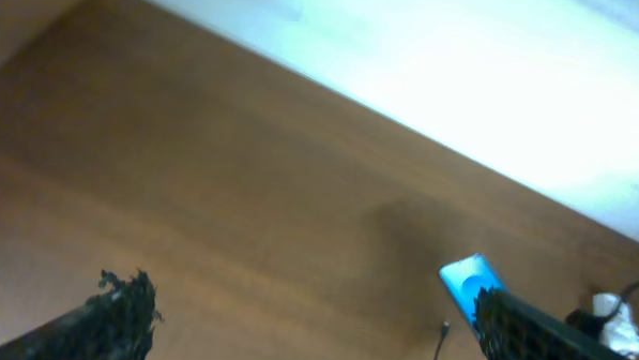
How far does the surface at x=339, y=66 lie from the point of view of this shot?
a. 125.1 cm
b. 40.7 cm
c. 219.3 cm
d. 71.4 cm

d.

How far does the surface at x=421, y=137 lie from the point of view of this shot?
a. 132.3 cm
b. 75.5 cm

b.

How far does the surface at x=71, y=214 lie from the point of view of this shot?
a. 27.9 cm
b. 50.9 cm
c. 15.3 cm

b.

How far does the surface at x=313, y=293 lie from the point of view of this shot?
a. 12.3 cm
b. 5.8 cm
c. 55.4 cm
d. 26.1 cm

c.

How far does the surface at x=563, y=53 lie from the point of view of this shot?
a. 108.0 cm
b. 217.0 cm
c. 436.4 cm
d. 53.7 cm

d.

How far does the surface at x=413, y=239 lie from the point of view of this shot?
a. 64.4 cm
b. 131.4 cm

a.

